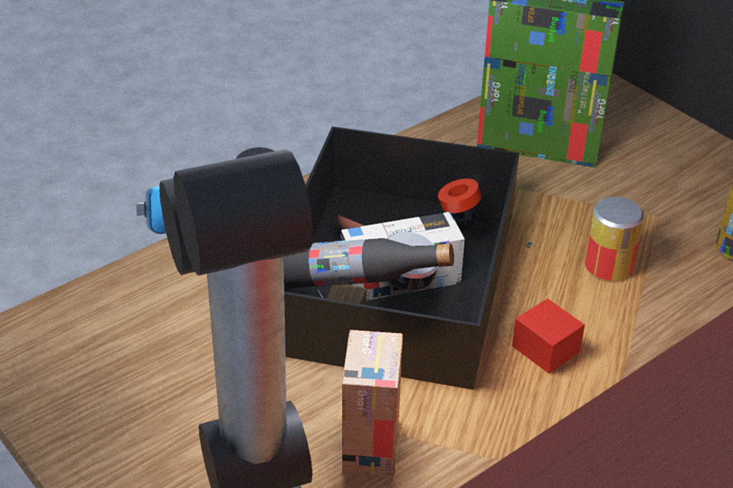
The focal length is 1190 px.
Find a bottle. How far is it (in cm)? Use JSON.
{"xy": [361, 261], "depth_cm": 159.1}
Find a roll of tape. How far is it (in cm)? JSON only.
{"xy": [460, 195], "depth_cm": 176.9}
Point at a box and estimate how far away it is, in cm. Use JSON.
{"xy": [371, 402], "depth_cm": 142.4}
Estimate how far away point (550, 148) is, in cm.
202.2
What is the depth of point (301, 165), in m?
3.332
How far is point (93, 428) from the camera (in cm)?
156.4
